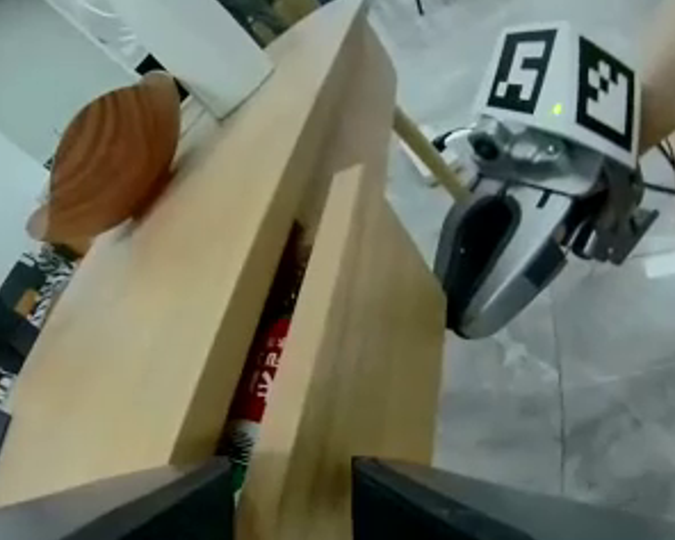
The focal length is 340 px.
For this image, determine the depth of the surface at [10, 292]. I need it in inches.
=> 59.5 inches
What distance is the surface at [564, 215] from the camera at in inches?
=> 7.0 inches
Report the depth value at the surface at [534, 263]. I need it in inches.
=> 7.3 inches
